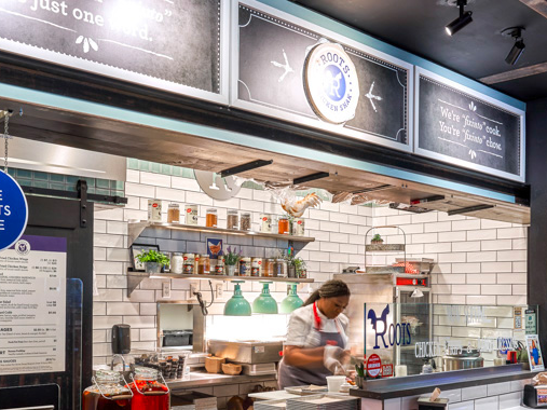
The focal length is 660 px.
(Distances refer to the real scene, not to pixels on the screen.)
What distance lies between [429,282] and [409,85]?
14.9ft

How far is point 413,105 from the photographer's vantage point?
4041 millimetres

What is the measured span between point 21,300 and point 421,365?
2.57 meters

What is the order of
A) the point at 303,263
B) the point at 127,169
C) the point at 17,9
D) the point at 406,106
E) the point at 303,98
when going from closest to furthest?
the point at 17,9
the point at 303,98
the point at 406,106
the point at 127,169
the point at 303,263

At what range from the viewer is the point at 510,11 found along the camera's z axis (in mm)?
3499

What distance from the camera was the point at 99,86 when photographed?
256 cm

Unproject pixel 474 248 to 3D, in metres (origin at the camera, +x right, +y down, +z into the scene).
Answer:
(2.30, 0.50, 7.71)

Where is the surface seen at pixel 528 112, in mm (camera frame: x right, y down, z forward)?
(1954, -709, 5172)

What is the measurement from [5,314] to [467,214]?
3.45 metres

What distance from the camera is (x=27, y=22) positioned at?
7.73 ft

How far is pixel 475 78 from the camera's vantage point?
15.2ft

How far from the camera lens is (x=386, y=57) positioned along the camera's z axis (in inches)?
153

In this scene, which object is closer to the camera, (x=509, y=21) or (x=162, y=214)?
(x=509, y=21)

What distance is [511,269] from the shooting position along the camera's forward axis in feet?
24.0

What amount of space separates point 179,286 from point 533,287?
365cm

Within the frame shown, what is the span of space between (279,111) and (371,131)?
0.73 metres

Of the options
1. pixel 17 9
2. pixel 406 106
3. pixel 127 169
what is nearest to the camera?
pixel 17 9

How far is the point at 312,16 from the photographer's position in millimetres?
3462

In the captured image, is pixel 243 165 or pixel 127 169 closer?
pixel 243 165

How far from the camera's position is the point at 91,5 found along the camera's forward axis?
2.54m

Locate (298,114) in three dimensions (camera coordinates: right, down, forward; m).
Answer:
(0.12, -0.45, 3.32)

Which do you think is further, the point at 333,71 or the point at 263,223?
the point at 263,223

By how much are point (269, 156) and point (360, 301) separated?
5269 millimetres
